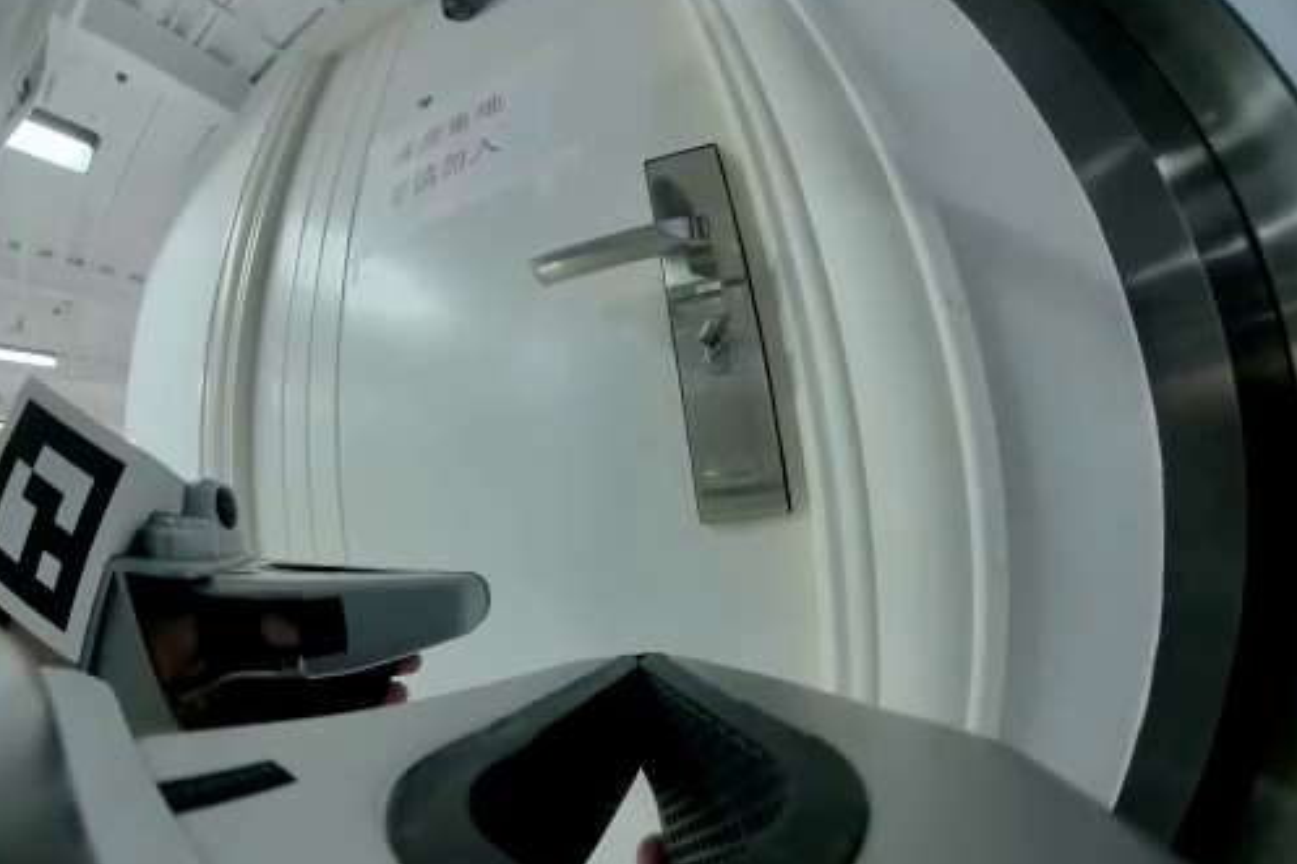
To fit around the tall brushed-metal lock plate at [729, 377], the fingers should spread 0.071 meters.
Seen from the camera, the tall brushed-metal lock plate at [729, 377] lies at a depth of 0.294 meters.
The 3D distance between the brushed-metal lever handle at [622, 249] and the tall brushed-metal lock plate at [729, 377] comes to 0.123 meters.
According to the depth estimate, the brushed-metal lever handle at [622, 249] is 0.258 meters from the camera.
